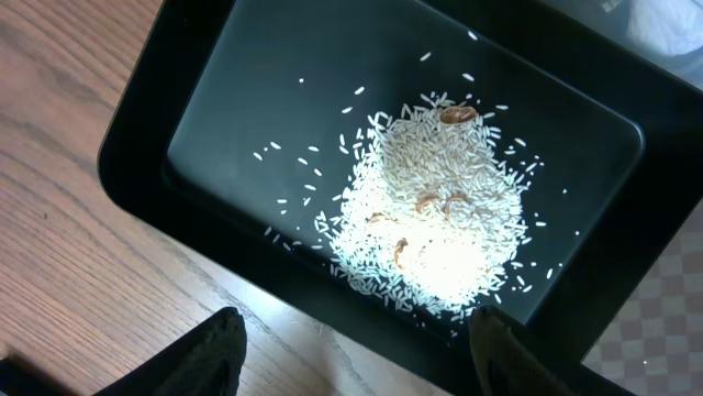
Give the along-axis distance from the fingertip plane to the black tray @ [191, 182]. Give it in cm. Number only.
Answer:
13.4
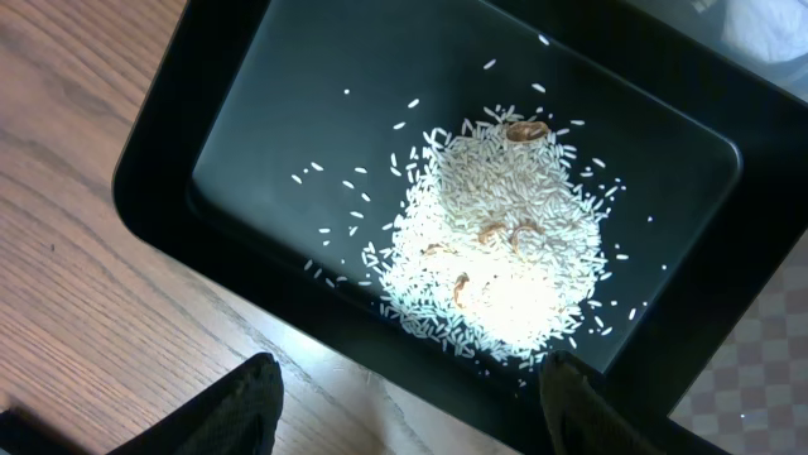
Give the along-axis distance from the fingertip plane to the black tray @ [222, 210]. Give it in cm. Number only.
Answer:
13.4
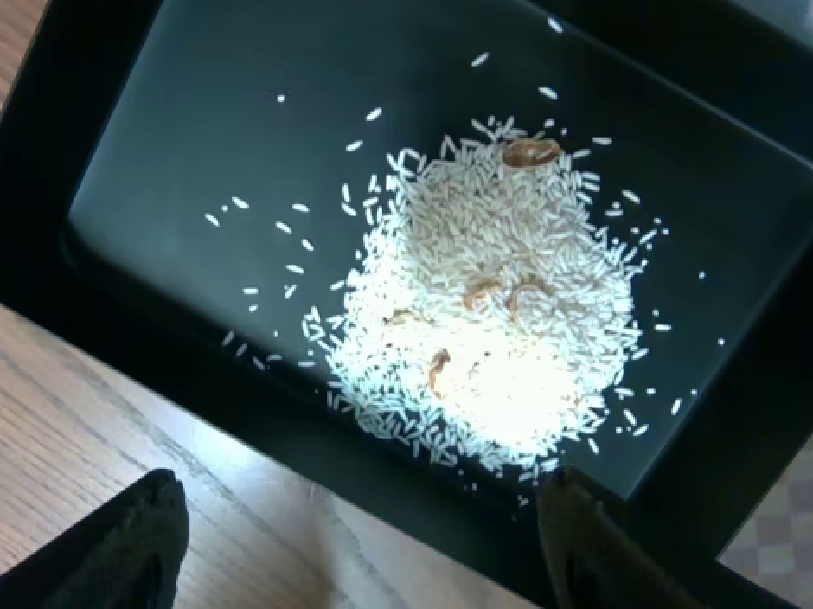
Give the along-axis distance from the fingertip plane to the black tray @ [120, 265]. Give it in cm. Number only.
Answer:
13.4
